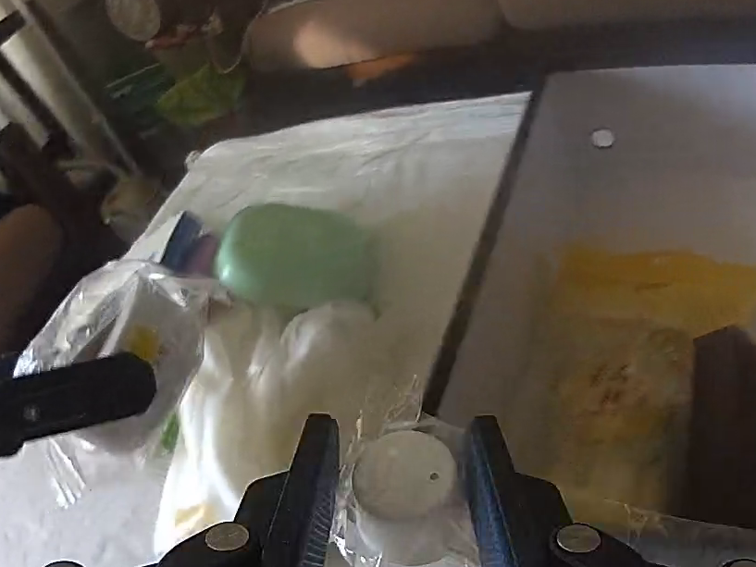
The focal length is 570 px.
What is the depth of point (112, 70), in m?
1.778
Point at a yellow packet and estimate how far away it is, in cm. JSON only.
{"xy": [653, 285], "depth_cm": 32.0}
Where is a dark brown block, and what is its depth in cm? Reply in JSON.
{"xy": [737, 424], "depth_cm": 21.5}
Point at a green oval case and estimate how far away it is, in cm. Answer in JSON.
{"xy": [292, 257], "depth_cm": 43.5}
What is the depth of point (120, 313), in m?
0.139
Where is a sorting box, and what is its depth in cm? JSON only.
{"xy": [737, 109], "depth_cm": 35.4}
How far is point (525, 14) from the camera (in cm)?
93.1
